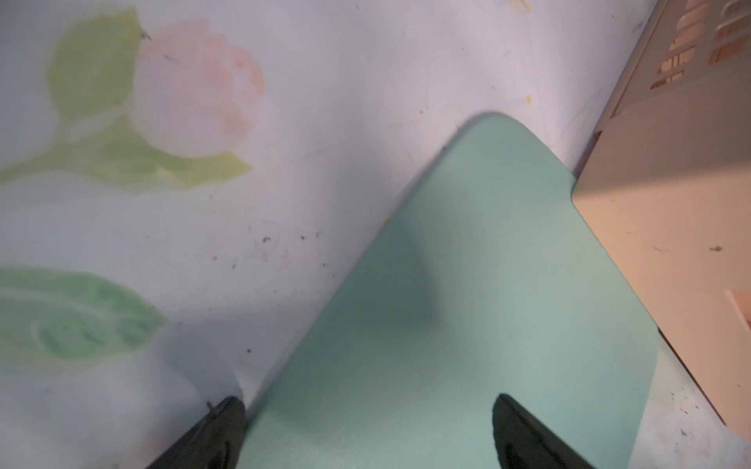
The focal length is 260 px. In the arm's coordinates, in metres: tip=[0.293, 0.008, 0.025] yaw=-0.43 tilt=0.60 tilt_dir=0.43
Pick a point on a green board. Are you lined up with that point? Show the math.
Green board: at (486, 301)
Where the gripper would land if lowered vertically: (354, 366)
Gap right in the image ≈ 0.073 m
Gap up in the image ≈ 0.019 m
Image right, in the arm's axes = (cos(yaw), sin(yaw)) = (cos(-0.43), sin(-0.43)) = (0.909, -0.417)
Image up, in the arm's axes = (-sin(yaw), cos(yaw)) = (0.417, 0.909)
Move = gap right · image right + gap up · image up = 0.073 · (0.909, -0.417) + 0.019 · (0.417, 0.909) = (0.074, -0.013) m
New position = tip + move = (0.293, 0.008) + (0.074, -0.013) = (0.367, -0.005) m
Length of the move = √(0.074² + (-0.013)²) = 0.075 m
Lined up (within 0.02 m)? 0.075 ≥ 0.02, so no
